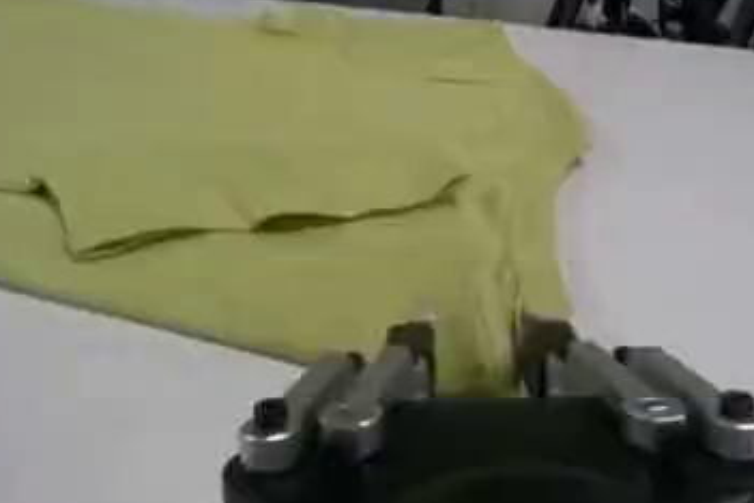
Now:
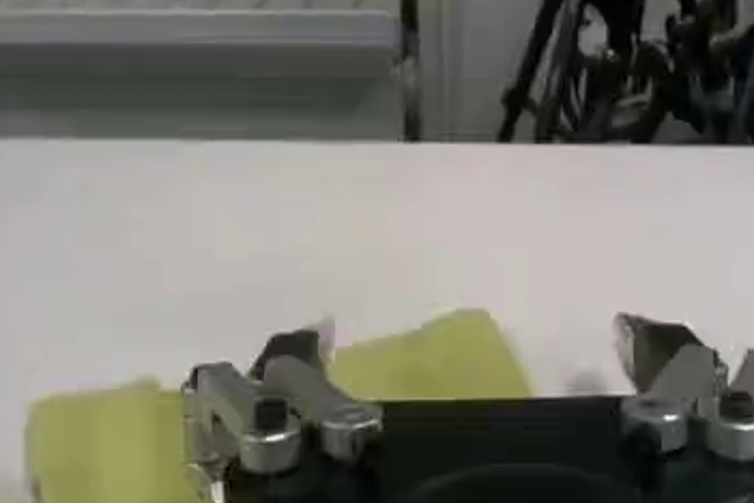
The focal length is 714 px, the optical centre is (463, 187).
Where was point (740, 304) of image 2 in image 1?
[579, 93]
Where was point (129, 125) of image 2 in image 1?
hidden
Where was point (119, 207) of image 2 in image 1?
[219, 22]
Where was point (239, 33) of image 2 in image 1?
out of view
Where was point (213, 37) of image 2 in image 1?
out of view
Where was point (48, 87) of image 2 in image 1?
hidden
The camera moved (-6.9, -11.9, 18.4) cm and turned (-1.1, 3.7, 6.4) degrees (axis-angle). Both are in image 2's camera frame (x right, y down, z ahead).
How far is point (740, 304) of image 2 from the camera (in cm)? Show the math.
In image 1: (579, 93)
Lens distortion: small
Corrected for the turn = (579, 93) rotated by (1.1, -3.7, -6.4) degrees = (521, 70)
Shift in y = 70 - 304 = -234 px
Pixels from centre = 70 - 187 = -117 px
Depth = (focal length * move down - pixels from centre * move ahead) / shift = (714 * (-11.9) - (-117) * 18.4) / (-234) = (-8496.6 - (-2152.8)) / (-234) = -6343.8 / (-234) = 27.1 cm
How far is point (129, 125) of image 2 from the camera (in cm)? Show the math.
In image 1: hidden, so can't triangulate
Depth ~ 126.0 cm
